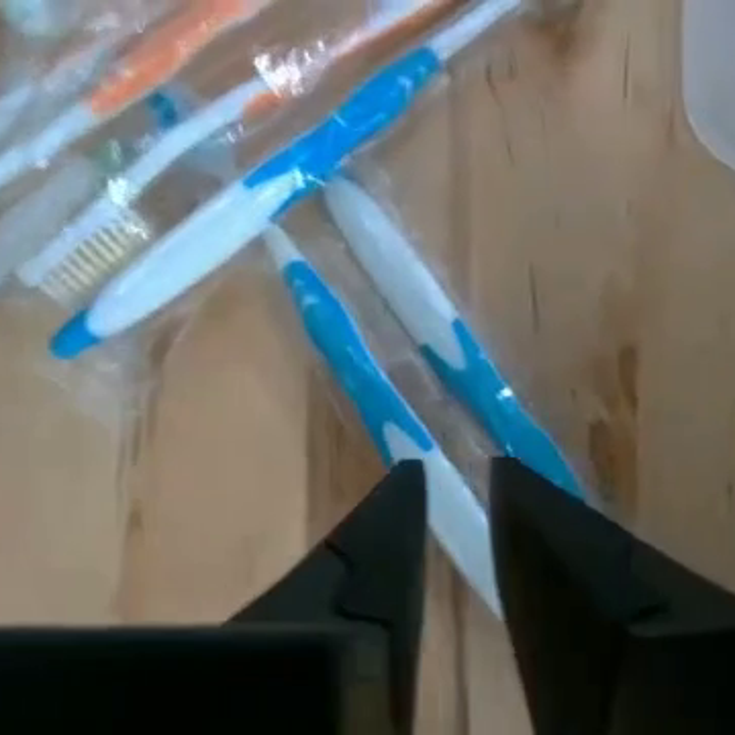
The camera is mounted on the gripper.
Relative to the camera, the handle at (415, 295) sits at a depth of 17.0 centimeters.
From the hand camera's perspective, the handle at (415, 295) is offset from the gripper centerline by 1.3 centimeters up.
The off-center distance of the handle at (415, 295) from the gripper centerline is 0.8 centimeters left.
